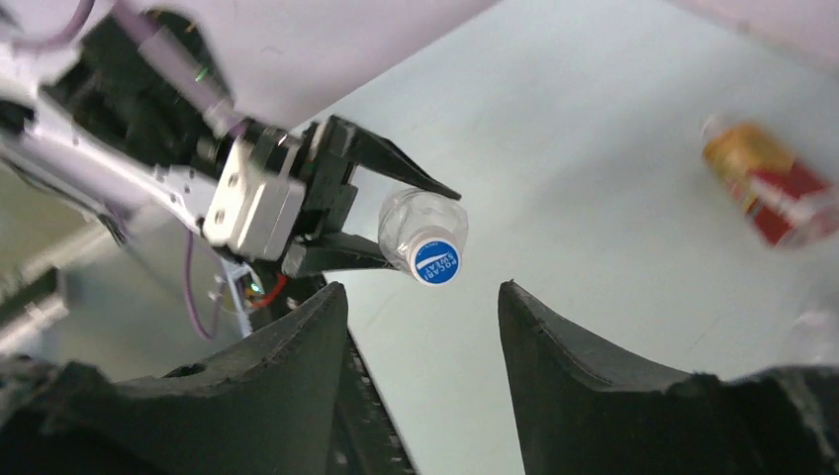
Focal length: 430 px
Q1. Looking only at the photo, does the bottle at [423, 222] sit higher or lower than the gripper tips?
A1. higher

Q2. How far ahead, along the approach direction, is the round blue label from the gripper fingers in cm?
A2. ~6.0 centimeters

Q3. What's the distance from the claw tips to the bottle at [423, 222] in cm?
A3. ~12.4 centimeters

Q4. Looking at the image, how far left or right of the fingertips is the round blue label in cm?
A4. 0.8 centimeters to the right

